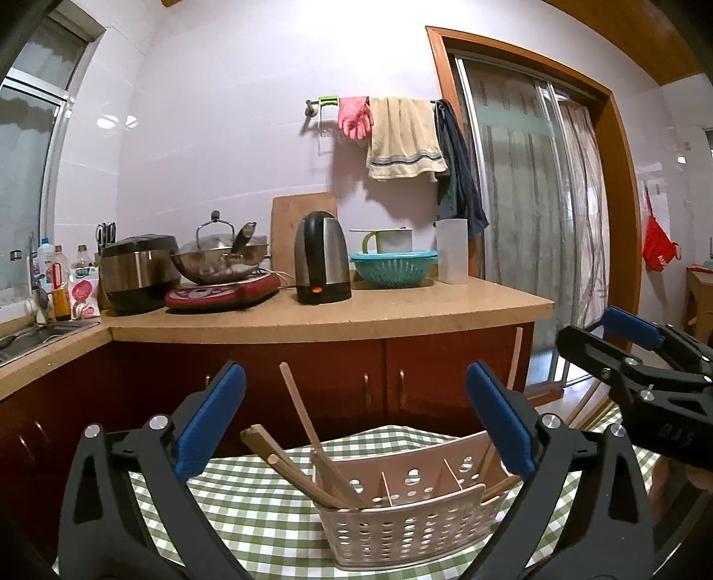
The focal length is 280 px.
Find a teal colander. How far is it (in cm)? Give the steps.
Pixel: (384, 271)
Opposite edges: (357, 271), (430, 268)
Size in the image = sqrt((430 - 357)**2 + (271 - 268)**2) = 73 px
Actual size ~ 22.5 cm
Distance = focal length * actual size / size in the image = 280 * 22.5 / 73 = 86.3 cm
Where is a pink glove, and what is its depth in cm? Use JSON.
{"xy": [355, 113], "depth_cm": 86.6}
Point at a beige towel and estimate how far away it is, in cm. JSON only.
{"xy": [404, 147], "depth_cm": 92.2}
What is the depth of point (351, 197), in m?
1.036
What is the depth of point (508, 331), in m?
0.539
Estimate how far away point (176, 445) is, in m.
0.060
